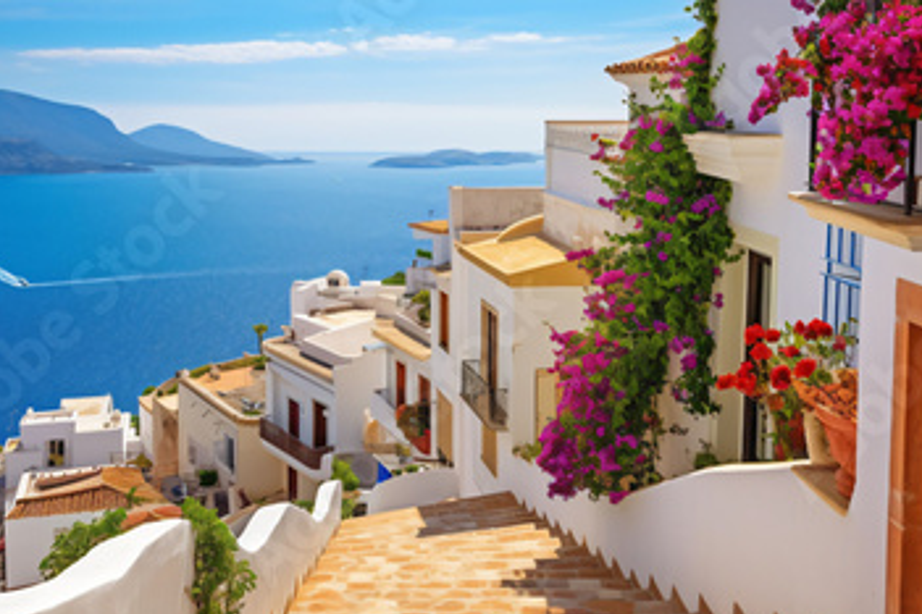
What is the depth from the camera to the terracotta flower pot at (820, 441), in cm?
570.3
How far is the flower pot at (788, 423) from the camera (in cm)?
657.4
